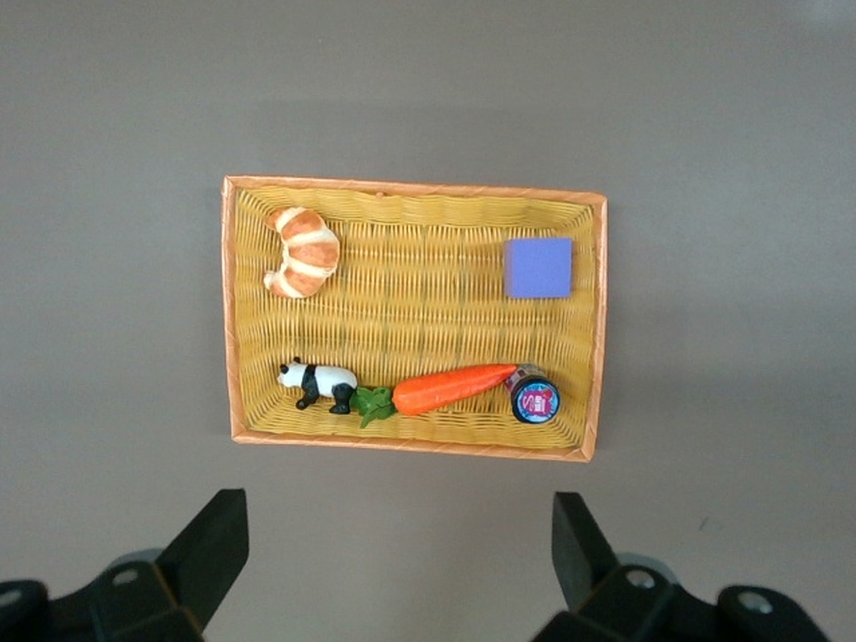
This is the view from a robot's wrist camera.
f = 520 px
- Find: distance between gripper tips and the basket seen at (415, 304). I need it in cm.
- 44.4 cm
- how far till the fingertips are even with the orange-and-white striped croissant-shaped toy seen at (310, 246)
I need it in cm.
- 39.2 cm
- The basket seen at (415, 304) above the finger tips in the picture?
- Yes
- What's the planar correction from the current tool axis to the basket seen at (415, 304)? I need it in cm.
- Left: 1.0 cm, up: 5.0 cm
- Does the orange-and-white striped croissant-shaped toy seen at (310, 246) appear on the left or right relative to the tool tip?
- Left
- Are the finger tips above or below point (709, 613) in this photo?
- Above
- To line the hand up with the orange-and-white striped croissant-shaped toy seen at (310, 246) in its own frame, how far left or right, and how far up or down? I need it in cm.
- Left: 11.8 cm, up: 11.2 cm
